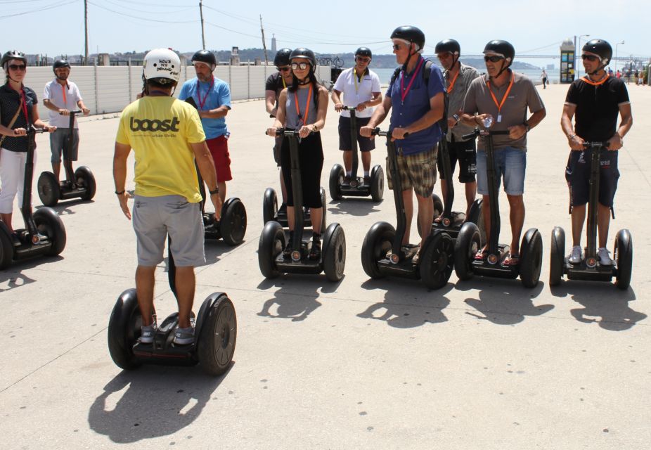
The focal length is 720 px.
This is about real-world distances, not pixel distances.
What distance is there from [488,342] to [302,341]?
123cm

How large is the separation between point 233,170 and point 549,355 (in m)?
8.78

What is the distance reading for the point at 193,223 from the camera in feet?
13.9

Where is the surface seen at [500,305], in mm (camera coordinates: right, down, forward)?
(1332, 614, 5516)

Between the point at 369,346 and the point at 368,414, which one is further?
the point at 369,346

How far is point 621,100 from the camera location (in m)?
5.55

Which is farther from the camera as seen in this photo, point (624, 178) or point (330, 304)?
point (624, 178)

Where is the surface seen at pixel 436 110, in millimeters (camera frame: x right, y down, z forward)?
(884, -906, 5738)

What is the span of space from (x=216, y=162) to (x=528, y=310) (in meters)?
3.73

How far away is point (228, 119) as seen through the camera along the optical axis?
80.3 ft

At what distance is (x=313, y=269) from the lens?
19.9 ft

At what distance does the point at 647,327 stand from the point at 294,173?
9.48 ft

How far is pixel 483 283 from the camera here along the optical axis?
606 centimetres

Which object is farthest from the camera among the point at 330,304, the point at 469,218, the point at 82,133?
the point at 82,133

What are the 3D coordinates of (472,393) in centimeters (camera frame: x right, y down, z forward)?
(82, 94, 404)

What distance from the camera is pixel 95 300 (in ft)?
19.1

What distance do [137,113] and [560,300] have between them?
11.3ft

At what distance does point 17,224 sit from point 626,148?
1153 centimetres

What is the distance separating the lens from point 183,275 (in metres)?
4.23

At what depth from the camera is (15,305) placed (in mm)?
5727

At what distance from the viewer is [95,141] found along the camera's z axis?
17297 mm

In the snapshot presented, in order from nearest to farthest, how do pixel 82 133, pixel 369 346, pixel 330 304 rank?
pixel 369 346 < pixel 330 304 < pixel 82 133

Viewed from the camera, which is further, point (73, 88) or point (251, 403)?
point (73, 88)
